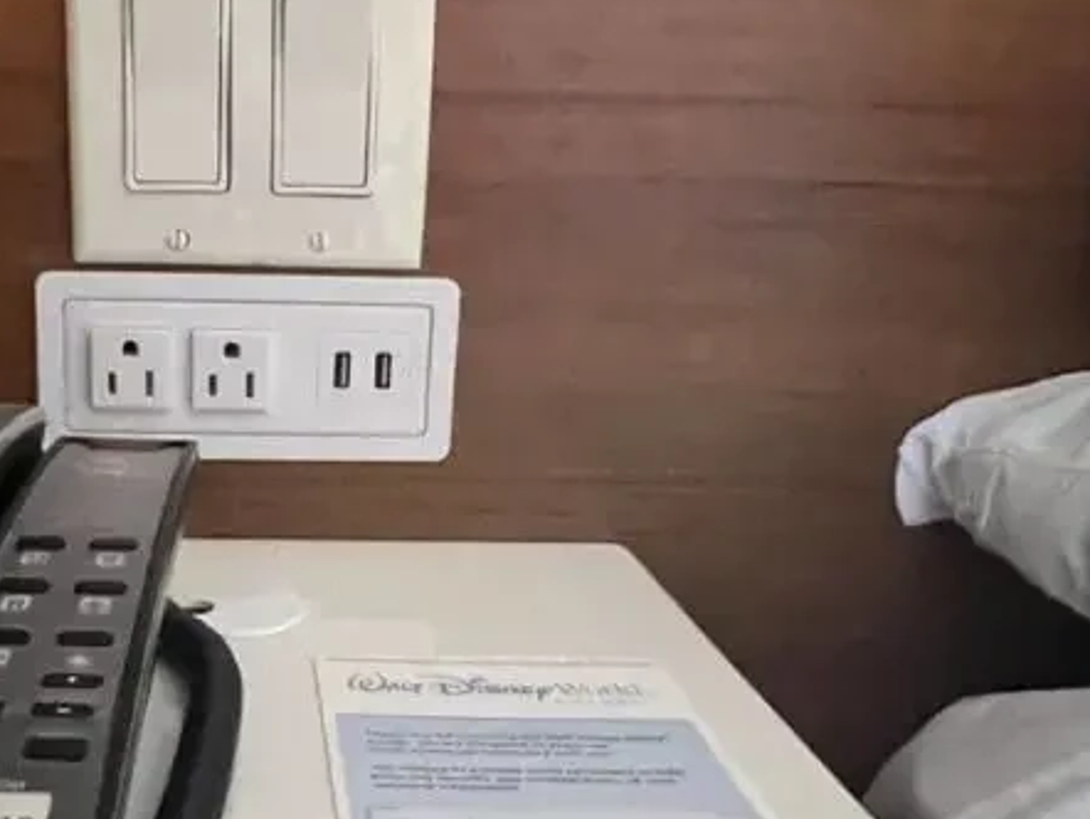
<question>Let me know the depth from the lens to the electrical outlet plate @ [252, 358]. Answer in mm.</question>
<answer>730 mm</answer>
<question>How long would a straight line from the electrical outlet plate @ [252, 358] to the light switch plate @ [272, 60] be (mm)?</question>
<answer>93 mm</answer>
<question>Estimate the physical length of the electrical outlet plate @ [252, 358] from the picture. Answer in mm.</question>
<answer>130 mm</answer>
